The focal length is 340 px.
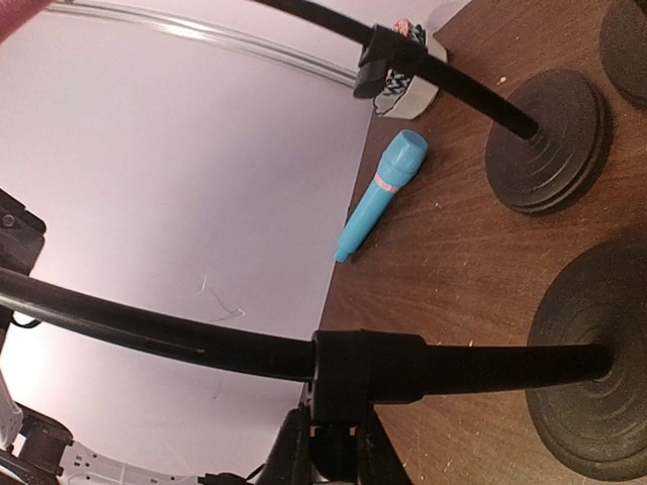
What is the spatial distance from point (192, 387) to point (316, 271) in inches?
12.83

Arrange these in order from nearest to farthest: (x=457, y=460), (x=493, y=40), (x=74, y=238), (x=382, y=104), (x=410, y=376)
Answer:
1. (x=410, y=376)
2. (x=457, y=460)
3. (x=493, y=40)
4. (x=382, y=104)
5. (x=74, y=238)

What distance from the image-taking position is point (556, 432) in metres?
0.129

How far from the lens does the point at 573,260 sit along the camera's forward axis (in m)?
0.168

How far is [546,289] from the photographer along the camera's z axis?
0.600ft

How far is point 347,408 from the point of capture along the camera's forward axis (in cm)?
7.8

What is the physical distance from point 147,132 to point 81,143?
139mm

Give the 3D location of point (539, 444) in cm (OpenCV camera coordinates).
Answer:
(12.1, 11.7, 14.7)

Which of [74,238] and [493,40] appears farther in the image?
[74,238]

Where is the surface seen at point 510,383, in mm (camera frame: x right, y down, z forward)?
(58, 46, 93)

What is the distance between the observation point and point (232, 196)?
605mm

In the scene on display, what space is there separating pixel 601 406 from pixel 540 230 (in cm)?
12.4

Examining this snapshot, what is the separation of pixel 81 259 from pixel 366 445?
2.101 ft

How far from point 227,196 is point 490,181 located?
0.475m

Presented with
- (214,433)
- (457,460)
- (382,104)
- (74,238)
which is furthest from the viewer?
(214,433)

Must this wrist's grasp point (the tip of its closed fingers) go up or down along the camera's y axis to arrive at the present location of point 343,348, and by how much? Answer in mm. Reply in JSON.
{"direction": "up", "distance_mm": 27}

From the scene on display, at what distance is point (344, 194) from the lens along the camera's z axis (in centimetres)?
66.4

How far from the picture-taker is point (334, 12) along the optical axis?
0.500ft

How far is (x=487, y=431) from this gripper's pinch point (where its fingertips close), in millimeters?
158

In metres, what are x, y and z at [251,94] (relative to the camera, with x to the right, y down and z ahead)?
(-0.151, -0.286, 0.623)

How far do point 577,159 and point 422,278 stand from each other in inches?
7.58

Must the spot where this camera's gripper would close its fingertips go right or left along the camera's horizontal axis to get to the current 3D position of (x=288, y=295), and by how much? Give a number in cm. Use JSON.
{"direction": "left", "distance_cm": 7.5}

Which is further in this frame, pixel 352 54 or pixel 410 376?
pixel 352 54

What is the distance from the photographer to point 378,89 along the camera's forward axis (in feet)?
0.525

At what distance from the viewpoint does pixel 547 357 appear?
0.098 m

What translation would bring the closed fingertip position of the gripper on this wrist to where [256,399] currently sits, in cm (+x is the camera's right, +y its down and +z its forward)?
(-13.9, 25.0, 50.6)
